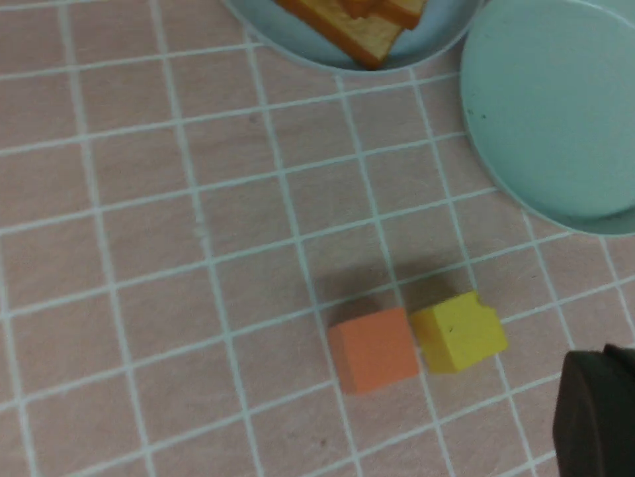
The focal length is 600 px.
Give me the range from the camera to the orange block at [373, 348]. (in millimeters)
~294 mm
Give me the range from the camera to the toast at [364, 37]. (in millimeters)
~346 mm
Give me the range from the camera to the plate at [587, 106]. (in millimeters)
~414 mm
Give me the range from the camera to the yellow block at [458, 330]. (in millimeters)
~308 mm
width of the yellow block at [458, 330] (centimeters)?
~4.3 cm
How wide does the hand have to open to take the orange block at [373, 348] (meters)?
~0.041 m
